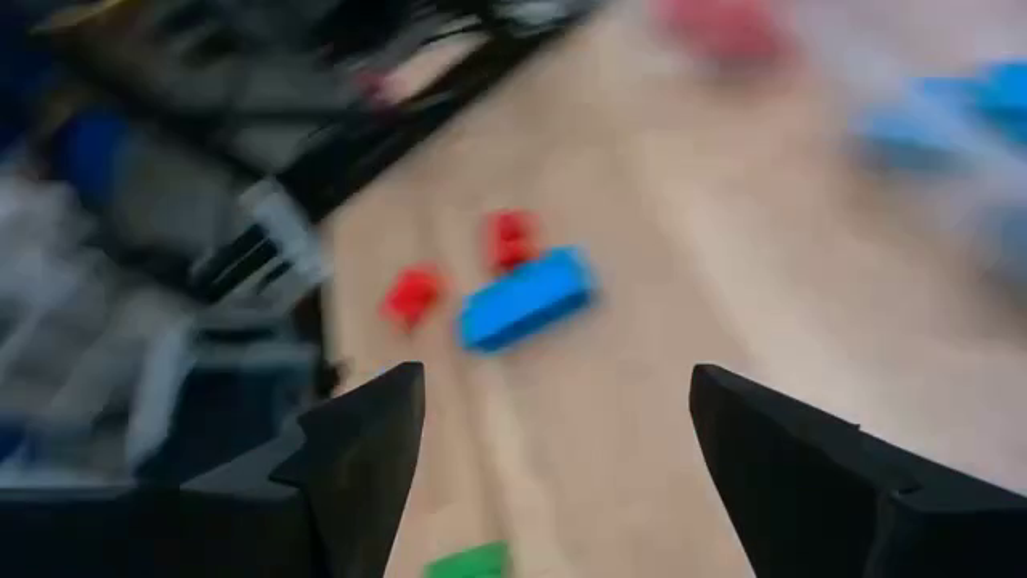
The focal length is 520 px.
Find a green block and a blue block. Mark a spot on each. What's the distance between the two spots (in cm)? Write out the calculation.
Green block: at (487, 554), depth ~ 43.1 cm
Blue block: at (543, 291), depth ~ 46.3 cm
Offset across the image ~ 22.6 cm
Depth offset = 46.3 - 43.1 = 3.2 cm
Straight-line distance = sqrt(offset across the image**2 + depth offset**2) = sqrt(22.6**2 + 3.2**2) = 22.8 cm
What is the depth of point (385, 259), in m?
0.655
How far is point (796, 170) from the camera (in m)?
0.414
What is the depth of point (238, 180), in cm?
69.0
